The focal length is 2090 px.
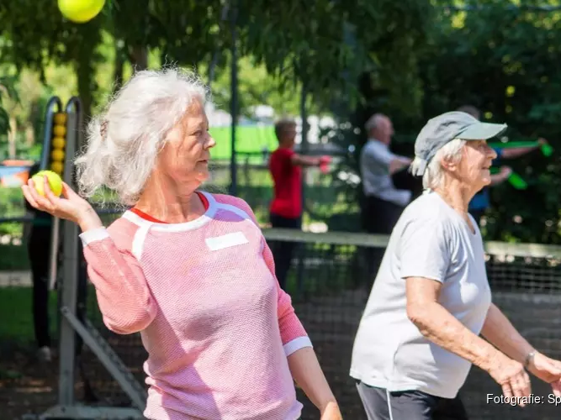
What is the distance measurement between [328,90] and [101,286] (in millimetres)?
10361

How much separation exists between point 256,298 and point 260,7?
9241mm

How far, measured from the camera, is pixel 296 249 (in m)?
13.8

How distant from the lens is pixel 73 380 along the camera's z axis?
1234 cm

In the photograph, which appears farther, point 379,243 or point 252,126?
point 252,126

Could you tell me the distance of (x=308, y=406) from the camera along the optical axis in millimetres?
12730

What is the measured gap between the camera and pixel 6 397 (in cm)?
1462

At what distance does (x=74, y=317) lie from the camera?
12.0 m

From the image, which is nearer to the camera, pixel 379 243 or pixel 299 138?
pixel 379 243

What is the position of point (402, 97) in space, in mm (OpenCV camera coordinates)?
(1139, -1049, 19527)

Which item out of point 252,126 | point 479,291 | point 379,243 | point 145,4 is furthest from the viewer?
point 252,126

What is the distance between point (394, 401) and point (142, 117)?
2332 mm

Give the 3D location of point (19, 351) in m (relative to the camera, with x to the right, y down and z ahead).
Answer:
(-2.09, 1.14, 16.78)

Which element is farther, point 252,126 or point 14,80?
point 252,126

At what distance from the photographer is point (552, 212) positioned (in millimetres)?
24466

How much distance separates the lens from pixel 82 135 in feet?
41.1

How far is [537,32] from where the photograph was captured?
79.3 feet

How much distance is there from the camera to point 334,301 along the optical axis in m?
14.2

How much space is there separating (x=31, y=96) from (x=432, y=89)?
24.8 metres

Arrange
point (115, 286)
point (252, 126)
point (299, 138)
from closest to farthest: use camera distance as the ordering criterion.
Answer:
point (115, 286), point (299, 138), point (252, 126)

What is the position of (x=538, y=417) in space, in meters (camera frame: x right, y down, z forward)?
(1.60, 1.29, 12.94)

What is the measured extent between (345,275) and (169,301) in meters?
9.04

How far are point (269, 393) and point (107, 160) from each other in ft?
2.40
